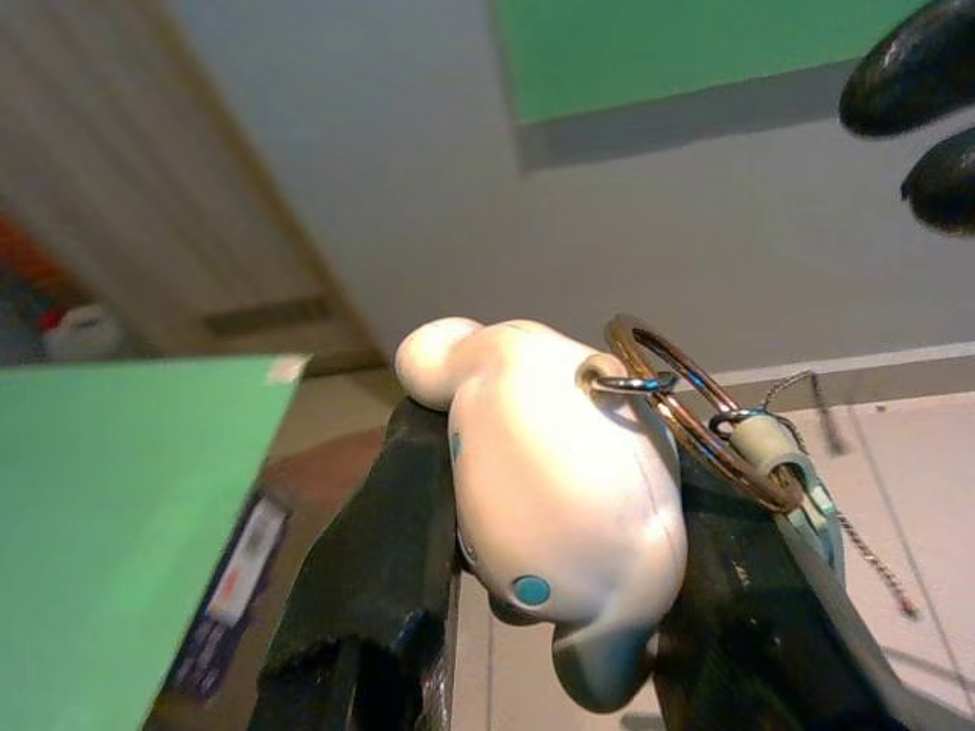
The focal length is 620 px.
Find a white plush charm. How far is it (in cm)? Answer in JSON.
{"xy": [570, 524], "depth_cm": 6.0}
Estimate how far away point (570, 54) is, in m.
0.556
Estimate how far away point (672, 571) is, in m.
0.062
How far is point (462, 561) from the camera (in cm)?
7.2
